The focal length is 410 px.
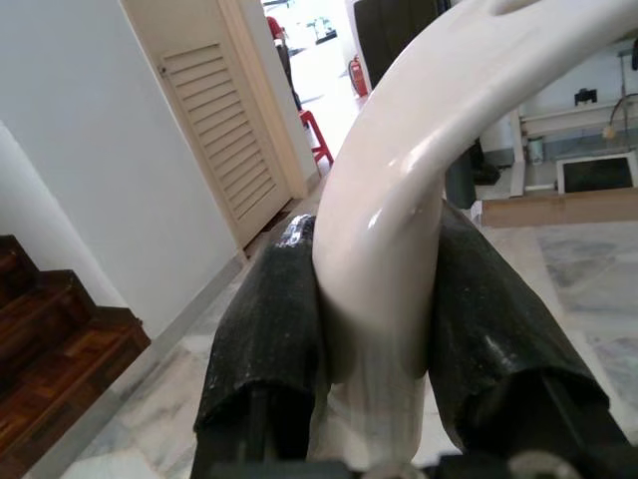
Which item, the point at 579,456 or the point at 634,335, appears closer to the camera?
the point at 579,456

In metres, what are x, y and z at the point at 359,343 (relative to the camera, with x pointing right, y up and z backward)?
(0.007, -0.018, -0.067)

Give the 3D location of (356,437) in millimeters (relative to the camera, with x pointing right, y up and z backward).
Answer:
(8, -44, -87)

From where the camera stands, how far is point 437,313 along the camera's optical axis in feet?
0.21

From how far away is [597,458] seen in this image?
0.06 metres

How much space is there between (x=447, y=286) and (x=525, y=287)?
0.041 feet

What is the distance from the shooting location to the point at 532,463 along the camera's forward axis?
0.231 ft

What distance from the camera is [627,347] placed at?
0.93 meters

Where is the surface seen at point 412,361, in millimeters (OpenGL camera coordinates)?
(17, -23, -70)

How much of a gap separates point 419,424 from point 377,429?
1.2cm

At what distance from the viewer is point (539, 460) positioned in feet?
0.23

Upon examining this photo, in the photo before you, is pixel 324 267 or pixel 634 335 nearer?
pixel 324 267

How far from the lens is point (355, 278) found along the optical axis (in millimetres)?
60

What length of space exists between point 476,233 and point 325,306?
31mm

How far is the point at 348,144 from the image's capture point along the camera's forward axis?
6.5cm

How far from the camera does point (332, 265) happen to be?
0.206ft

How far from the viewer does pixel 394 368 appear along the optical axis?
7.0 centimetres

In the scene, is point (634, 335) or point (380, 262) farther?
point (634, 335)

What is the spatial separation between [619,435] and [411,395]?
0.113 ft
